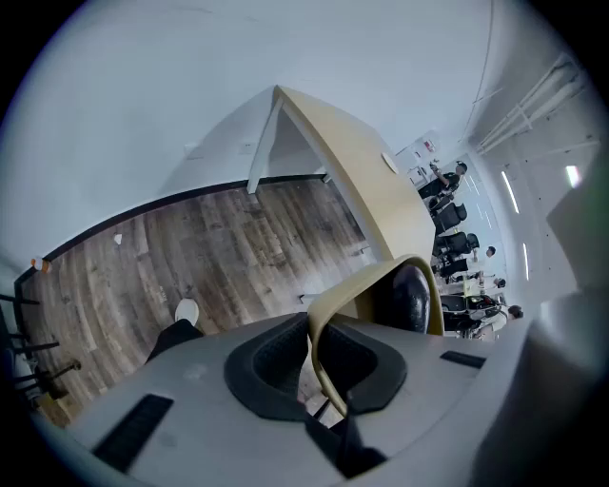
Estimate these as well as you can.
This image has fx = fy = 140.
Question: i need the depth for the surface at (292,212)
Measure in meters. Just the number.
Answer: 1.156

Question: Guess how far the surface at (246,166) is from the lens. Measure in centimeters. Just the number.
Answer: 82.0

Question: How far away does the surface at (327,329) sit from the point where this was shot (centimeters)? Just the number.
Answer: 8.4

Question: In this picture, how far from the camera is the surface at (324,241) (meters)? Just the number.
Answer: 1.236

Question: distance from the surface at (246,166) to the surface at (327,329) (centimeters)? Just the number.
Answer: 99.3

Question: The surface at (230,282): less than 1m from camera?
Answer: yes

